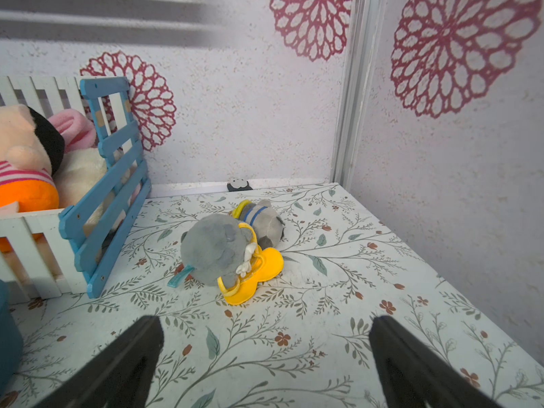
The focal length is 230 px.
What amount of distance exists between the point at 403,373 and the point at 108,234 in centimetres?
37.0

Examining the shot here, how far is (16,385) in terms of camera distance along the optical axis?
18.5cm

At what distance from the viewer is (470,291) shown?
1.052 ft

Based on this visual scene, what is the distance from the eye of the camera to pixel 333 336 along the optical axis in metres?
0.236

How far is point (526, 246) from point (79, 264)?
0.482 meters

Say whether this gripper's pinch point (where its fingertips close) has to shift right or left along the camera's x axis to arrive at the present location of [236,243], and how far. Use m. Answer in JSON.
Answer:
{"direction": "left", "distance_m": 0.038}

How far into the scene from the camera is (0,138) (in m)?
0.254

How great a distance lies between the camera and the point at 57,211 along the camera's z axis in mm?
224

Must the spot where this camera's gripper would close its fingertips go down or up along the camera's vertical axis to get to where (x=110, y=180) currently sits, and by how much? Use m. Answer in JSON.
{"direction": "up", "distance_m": 0.080}

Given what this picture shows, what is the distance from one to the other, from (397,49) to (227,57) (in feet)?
1.016

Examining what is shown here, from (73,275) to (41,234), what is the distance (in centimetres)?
5.2

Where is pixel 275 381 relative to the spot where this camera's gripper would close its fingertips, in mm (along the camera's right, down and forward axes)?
(5, 94, 104)

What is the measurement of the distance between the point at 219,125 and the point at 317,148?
24.2cm

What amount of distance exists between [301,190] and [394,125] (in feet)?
0.696

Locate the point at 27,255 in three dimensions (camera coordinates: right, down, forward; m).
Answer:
(-0.254, 0.049, 0.229)

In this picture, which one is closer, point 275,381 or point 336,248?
point 275,381

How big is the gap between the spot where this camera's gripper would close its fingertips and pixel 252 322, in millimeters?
165

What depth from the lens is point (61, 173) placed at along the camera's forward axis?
1.020ft

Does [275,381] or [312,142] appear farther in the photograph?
[312,142]

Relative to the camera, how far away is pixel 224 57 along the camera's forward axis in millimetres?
438

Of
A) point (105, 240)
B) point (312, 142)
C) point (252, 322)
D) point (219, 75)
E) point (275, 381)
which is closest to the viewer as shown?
point (275, 381)

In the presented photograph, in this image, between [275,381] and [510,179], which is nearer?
[275,381]

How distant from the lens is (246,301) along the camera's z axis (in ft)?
0.866

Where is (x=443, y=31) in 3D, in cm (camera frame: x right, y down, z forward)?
(24.0, -22.6, 32.4)

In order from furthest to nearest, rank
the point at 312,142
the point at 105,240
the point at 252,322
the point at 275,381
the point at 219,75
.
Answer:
1. the point at 312,142
2. the point at 219,75
3. the point at 105,240
4. the point at 252,322
5. the point at 275,381

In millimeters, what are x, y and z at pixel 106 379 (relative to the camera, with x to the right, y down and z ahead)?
(-48, 48, 66)

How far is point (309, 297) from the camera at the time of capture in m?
0.273
